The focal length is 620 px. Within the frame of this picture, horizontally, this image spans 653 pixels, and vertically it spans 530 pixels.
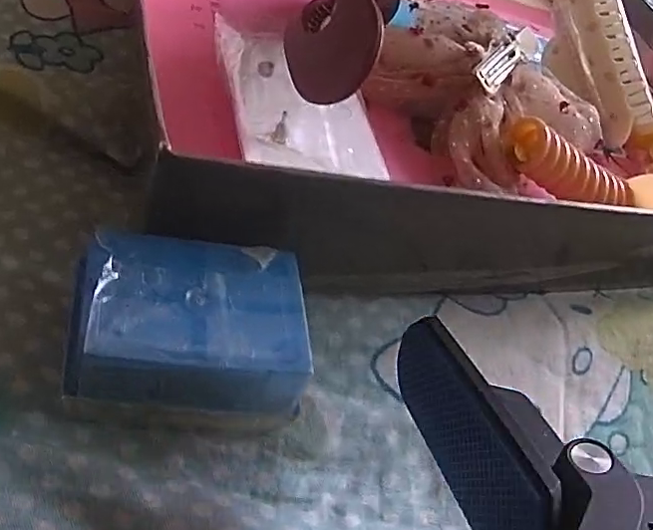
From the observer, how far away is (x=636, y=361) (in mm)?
175

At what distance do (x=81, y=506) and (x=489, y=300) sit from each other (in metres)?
0.114

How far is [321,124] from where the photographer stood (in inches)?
6.42

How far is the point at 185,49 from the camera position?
0.601ft

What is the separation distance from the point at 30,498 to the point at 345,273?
8.1 cm

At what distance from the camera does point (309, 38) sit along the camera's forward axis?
0.519 ft

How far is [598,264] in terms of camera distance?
17.3cm

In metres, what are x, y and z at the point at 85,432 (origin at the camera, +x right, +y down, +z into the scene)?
(-0.042, 0.032, 0.105)

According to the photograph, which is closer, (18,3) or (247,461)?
(247,461)

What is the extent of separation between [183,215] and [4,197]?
0.049 meters

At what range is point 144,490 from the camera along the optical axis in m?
0.103

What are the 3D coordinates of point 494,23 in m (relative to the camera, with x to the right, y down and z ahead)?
(0.067, -0.085, 0.211)

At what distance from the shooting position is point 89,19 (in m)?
0.178

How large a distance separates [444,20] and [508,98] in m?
0.040

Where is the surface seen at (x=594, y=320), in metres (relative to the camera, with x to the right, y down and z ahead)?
(0.083, 0.019, 0.176)

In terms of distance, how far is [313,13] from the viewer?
0.561 feet

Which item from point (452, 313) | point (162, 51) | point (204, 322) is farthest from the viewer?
point (162, 51)

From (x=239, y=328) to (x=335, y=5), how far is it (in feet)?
0.315

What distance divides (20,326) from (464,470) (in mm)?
87

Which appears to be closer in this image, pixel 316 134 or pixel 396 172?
pixel 316 134

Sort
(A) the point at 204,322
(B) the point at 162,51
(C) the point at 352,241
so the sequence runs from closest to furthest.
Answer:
(A) the point at 204,322, (C) the point at 352,241, (B) the point at 162,51

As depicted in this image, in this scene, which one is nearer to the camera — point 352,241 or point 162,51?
point 352,241

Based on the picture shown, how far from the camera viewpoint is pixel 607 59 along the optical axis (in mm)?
229
